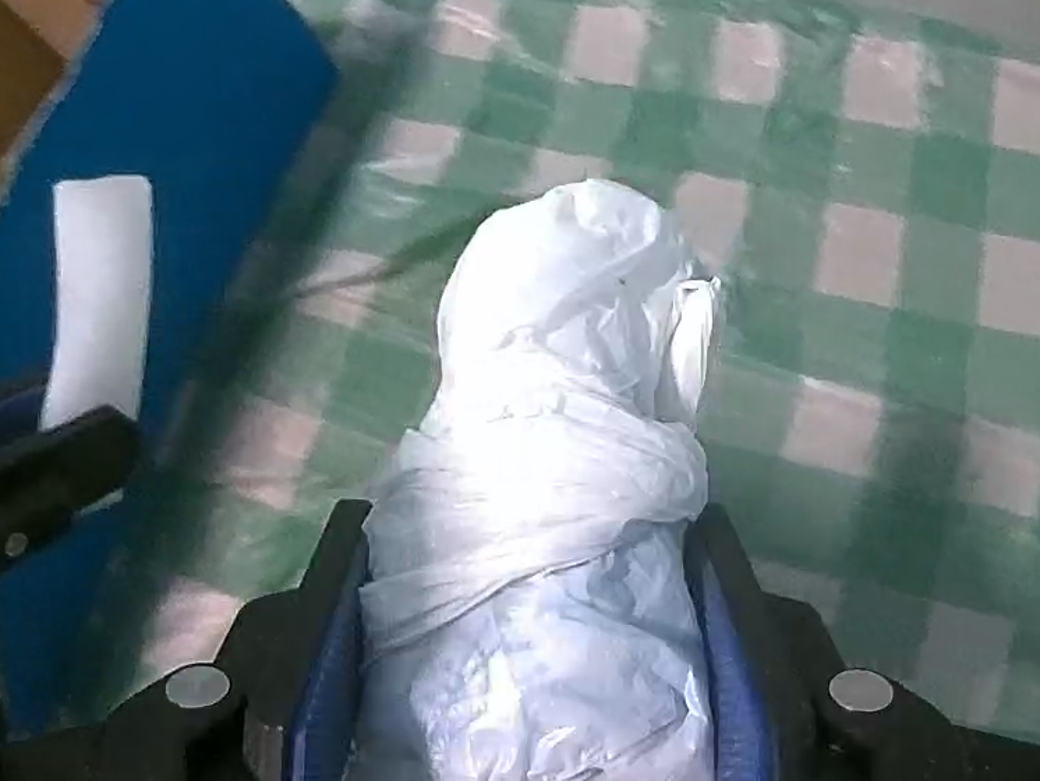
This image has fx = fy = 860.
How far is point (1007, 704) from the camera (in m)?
0.22
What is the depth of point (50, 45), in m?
0.41
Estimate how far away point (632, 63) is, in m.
0.33
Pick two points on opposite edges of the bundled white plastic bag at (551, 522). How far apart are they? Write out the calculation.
Actual size: about 3.9 cm
Edges: (366, 521), (688, 524)
Apparent size = sqrt((688 - 366)^2 + (524 - 521)^2) = 322 px
